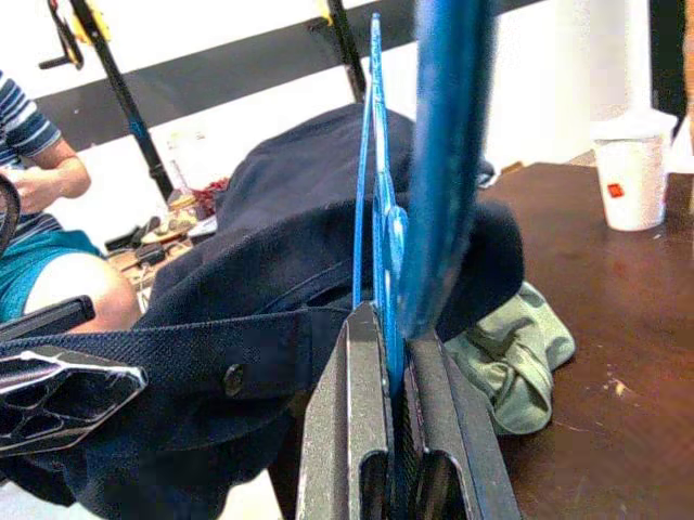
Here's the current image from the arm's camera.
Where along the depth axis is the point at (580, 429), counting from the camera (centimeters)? 31.8
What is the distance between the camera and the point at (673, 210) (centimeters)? 56.6
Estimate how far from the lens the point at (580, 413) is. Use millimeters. 331
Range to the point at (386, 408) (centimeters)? 7.1
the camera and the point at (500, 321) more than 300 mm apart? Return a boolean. true
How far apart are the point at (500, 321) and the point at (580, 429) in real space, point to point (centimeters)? 10.9
